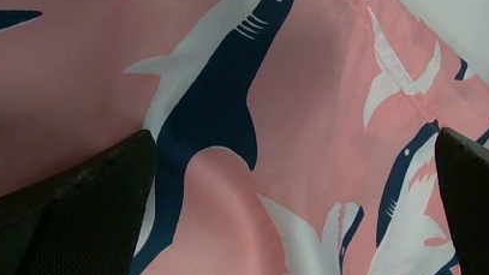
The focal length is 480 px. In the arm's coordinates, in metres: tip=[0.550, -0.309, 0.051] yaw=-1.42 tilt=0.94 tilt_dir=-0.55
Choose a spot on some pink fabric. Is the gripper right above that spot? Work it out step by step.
Pink fabric: at (66, 85)
Spot straight below the gripper: (235, 120)
Gap right in the picture: about -0.055 m
Gap up in the picture: about 0.022 m
Picture right, in the arm's axes = (cos(yaw), sin(yaw)) = (cos(-1.42), sin(-1.42)) = (0.150, -0.989)
Picture up, in the arm's axes = (-sin(yaw), cos(yaw)) = (0.989, 0.150)
Move = gap right * picture right + gap up * picture up = -0.055 * (0.150, -0.989) + 0.022 * (0.989, 0.150) = (0.014, 0.058) m
Target = tip + move = (0.550, -0.309) + (0.014, 0.058) = (0.564, -0.251) m
Distance to move = sqrt(0.014^2 + 0.058^2) = 0.060 m
Lined up (within 0.02 m)? 0.060 >= 0.02, so no
